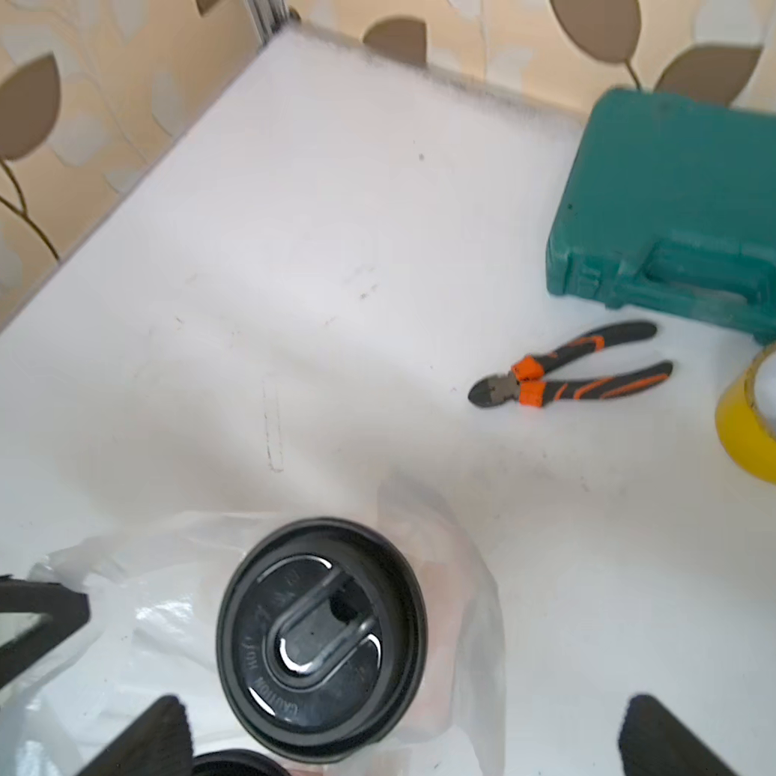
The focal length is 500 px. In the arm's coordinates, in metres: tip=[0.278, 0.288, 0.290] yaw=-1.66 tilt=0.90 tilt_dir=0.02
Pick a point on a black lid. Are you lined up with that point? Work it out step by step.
Black lid: pixel (321, 616)
Where the gripper would land if it went straight down: (455, 700)
Error right in the image ≈ -0.047 m
Error up in the image ≈ 0.031 m
Image right, in the arm's axes = (cos(yaw), sin(yaw)) = (cos(-1.66), sin(-1.66)) = (-0.089, -0.996)
Image up, in the arm's axes = (-sin(yaw), cos(yaw)) = (0.996, -0.089)
Move = error right * image right + error up * image up = -0.047 * (-0.089, -0.996) + 0.031 * (0.996, -0.089) = (0.035, 0.044) m
Goal = tip + move = (0.278, 0.288) + (0.035, 0.044) = (0.313, 0.332) m
Length of the move = sqrt(0.035^2 + 0.044^2) = 0.056 m
Lined up (within 0.02 m)? 0.056 >= 0.02, so no
